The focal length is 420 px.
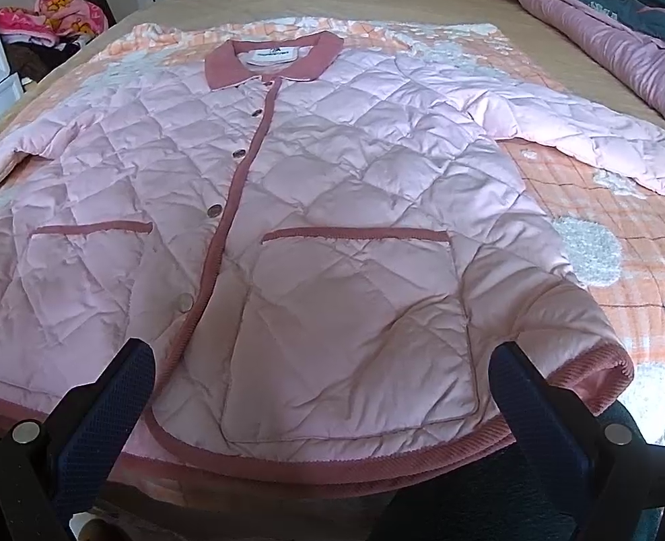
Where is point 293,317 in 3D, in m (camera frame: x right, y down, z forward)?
(-0.025, 0.030, 0.261)

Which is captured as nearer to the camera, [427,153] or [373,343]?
[373,343]

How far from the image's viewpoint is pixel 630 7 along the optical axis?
0.617 meters

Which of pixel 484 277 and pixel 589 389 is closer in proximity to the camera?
pixel 589 389

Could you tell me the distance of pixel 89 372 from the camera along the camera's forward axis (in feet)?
0.793

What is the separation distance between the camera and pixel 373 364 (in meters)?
0.232

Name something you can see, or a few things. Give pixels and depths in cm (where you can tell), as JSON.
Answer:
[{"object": "jacket", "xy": [298, 220], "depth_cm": 32.8}, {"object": "quilt", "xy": [661, 9]}]

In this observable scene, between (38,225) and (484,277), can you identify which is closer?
(484,277)

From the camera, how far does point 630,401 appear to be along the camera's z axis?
0.720ft

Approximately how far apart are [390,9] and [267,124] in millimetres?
718

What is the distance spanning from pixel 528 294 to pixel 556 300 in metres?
0.024

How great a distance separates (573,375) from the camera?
158 millimetres

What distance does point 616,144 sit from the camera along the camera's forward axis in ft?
1.223

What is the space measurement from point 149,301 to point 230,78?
412 mm

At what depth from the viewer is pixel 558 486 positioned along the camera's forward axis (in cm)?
6.9

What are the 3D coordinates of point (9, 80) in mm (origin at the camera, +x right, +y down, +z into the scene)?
(-1380, -768, 1215)

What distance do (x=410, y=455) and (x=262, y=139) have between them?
1.167ft

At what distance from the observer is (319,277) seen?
0.282 metres
